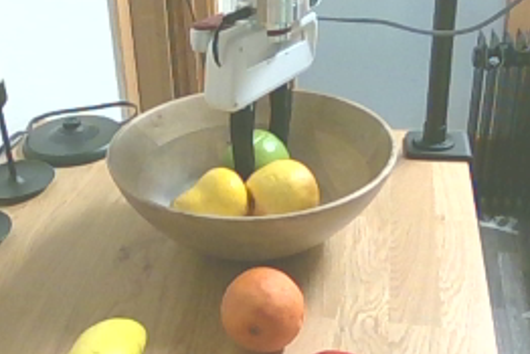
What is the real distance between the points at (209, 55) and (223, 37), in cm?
2.4
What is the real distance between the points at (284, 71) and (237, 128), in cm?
8.6
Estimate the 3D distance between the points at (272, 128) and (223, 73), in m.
0.17
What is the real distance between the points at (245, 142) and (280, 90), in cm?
9.2
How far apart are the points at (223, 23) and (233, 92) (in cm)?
6.8
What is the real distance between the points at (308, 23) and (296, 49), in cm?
3.7
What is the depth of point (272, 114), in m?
0.94
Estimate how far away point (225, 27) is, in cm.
79.6
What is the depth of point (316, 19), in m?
0.92
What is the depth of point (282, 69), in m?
0.89
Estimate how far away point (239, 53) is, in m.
0.80
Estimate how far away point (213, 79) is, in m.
0.81
